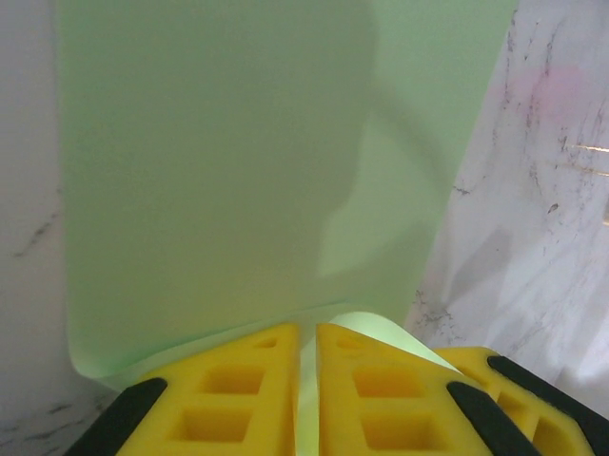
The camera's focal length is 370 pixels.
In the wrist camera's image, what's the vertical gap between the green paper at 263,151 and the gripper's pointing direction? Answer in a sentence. In the tool frame, the up-or-down offset from the tool line to the green paper at 263,151 is 51 mm up.
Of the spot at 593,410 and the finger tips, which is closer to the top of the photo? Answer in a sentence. The finger tips are nearer the top of the photo than the spot at 593,410.
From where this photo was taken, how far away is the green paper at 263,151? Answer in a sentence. From where the picture was taken, the green paper at 263,151 is about 68 mm away.
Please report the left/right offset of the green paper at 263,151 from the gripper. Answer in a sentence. Taken left-right from the claw, the green paper at 263,151 is located 8 mm to the left.
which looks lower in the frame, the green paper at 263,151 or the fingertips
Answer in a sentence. In the frame, the fingertips appear lower than the green paper at 263,151.
